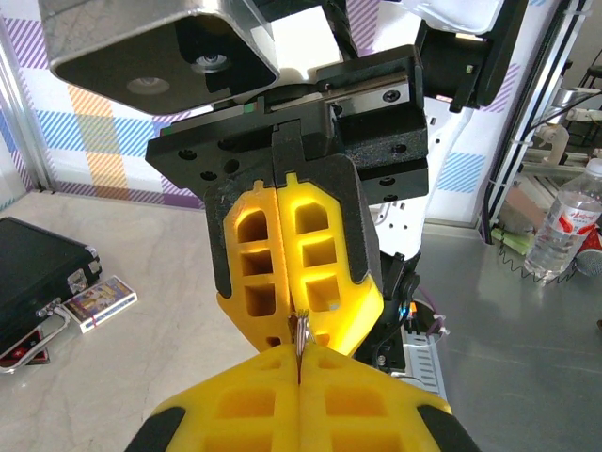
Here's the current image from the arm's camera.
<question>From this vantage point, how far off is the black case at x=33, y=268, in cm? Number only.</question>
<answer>53.5</answer>
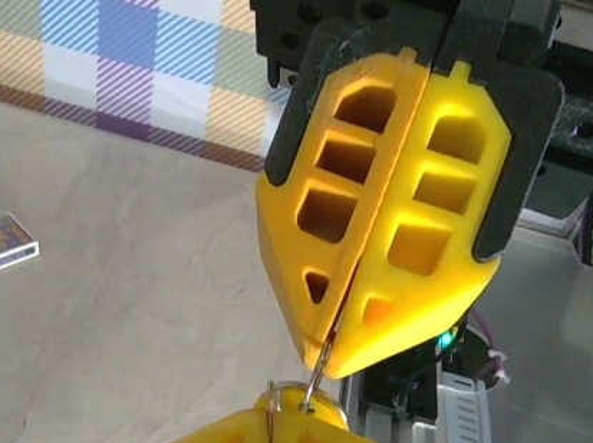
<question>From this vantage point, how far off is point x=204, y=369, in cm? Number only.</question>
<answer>49.7</answer>
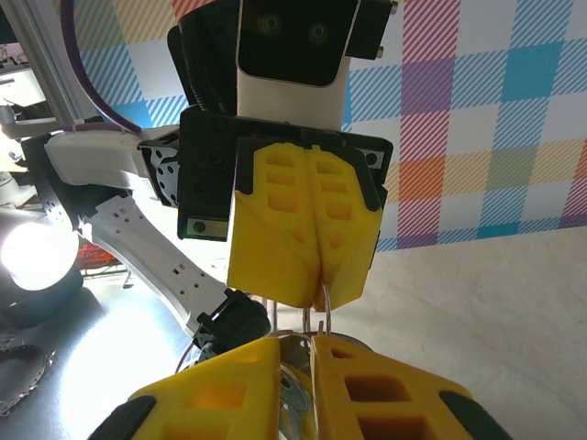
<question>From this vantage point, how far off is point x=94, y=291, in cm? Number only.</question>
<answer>72.8</answer>
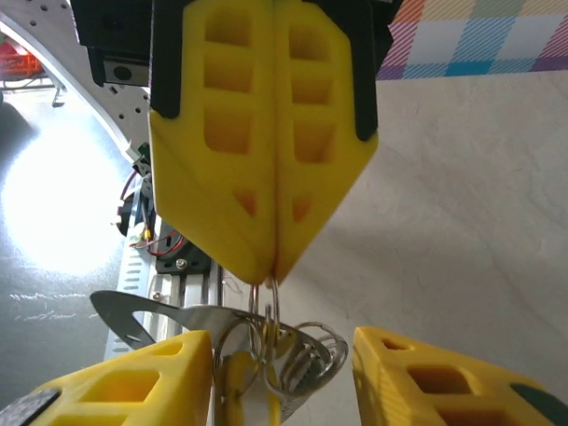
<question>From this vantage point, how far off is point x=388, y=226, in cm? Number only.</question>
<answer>50.9</answer>
